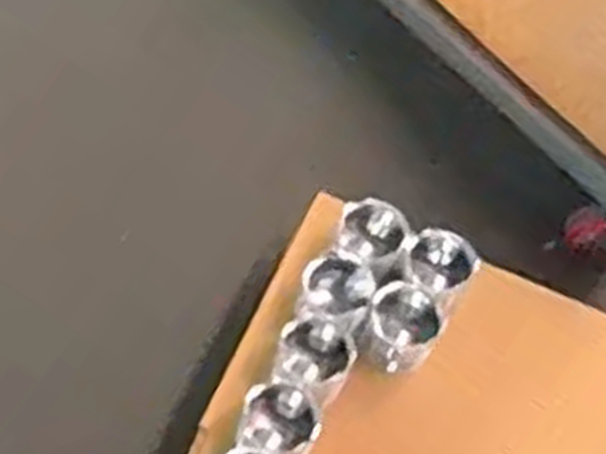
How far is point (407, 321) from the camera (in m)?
1.34
